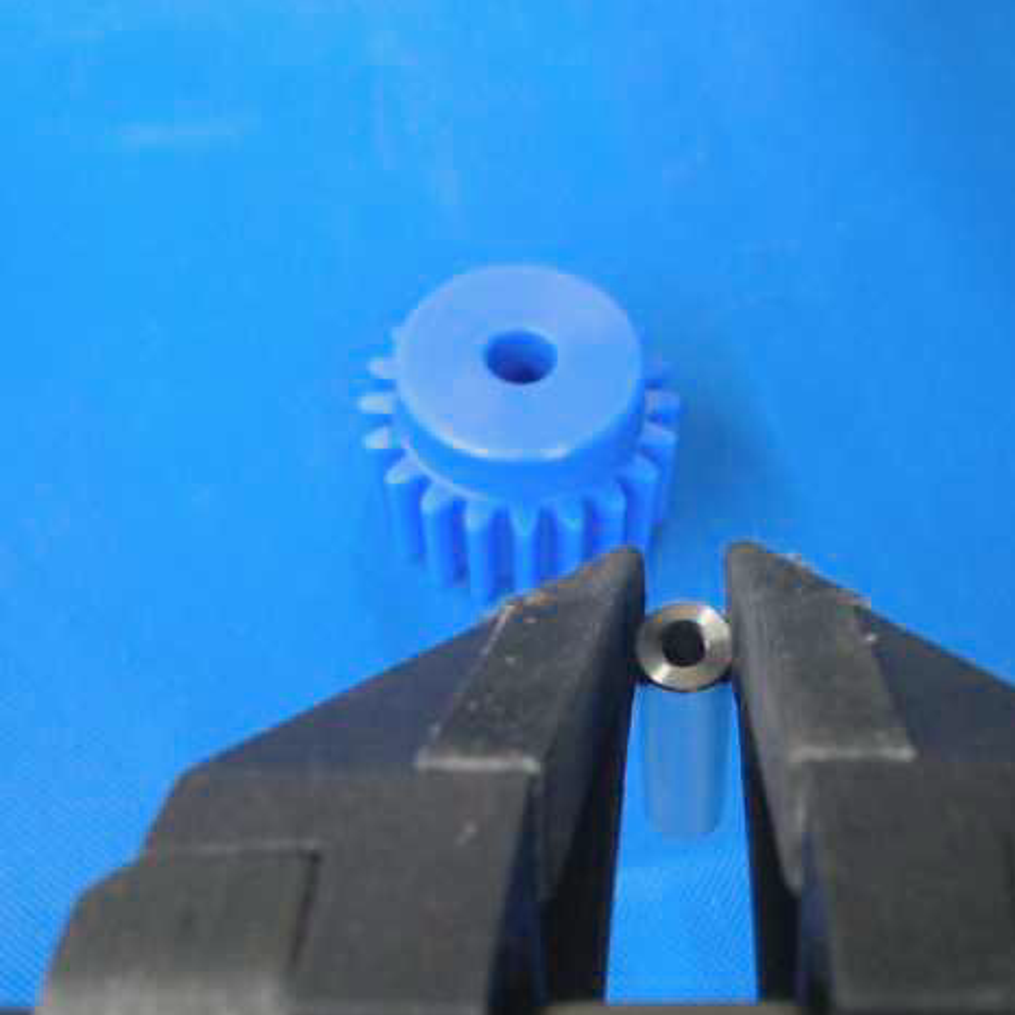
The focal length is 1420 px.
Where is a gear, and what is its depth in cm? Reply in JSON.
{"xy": [519, 441], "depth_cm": 26.5}
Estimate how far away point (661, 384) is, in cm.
29.5
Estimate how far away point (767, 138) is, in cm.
38.1
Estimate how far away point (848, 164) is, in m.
0.378
